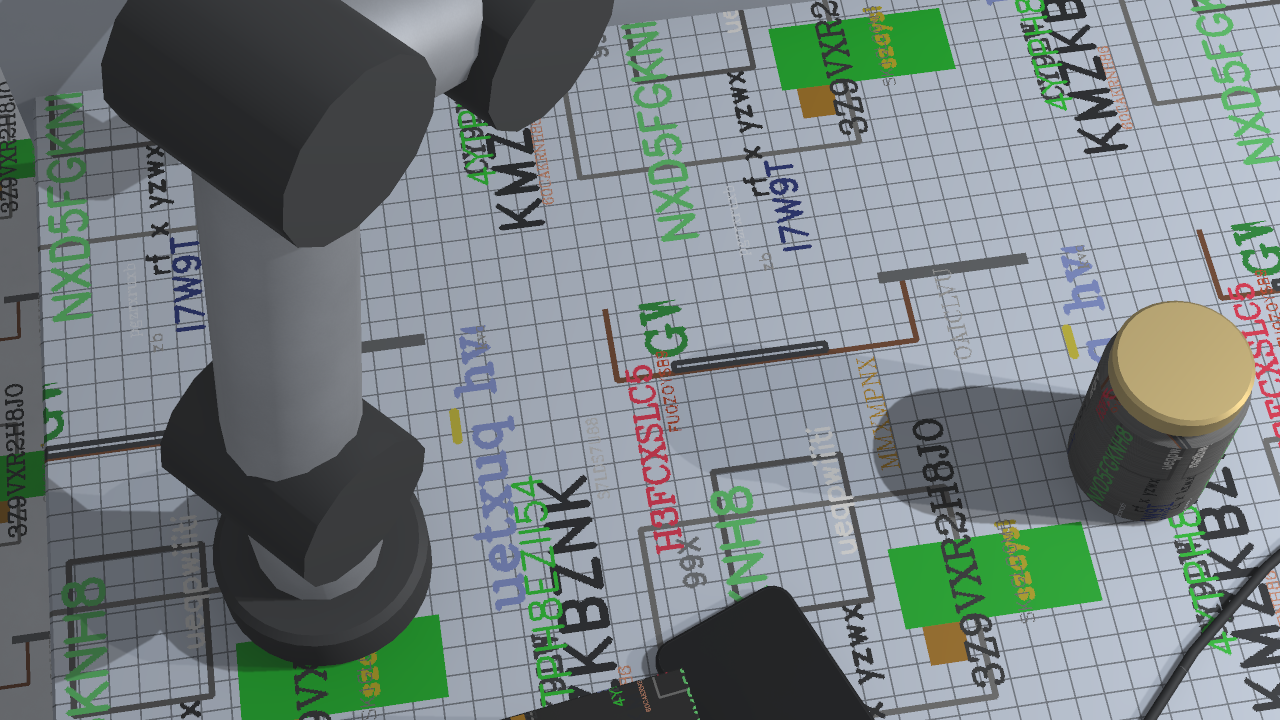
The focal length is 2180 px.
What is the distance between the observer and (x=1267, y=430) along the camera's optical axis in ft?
3.730

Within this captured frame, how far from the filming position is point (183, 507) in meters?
1.112

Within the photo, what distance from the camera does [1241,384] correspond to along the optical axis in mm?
1025

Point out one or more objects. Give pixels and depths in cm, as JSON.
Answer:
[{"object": "jar", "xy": [1161, 410], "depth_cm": 101.8}]

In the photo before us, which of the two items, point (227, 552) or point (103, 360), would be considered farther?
point (103, 360)

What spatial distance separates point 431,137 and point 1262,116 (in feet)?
1.536

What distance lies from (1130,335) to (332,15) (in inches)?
17.91

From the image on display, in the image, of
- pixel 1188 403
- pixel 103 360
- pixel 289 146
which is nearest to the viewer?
pixel 289 146

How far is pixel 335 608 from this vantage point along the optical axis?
1.049 meters

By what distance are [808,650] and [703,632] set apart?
5.2 cm

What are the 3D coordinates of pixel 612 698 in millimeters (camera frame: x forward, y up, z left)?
(988, -153, 12)

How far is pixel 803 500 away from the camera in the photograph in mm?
1116

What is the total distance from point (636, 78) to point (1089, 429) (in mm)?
339

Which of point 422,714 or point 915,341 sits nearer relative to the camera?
point 422,714

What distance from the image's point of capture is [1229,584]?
1096mm

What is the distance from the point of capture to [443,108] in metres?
1.229

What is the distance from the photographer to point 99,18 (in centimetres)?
117.9

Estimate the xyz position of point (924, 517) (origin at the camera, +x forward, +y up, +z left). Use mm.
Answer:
(1112, -80, -145)
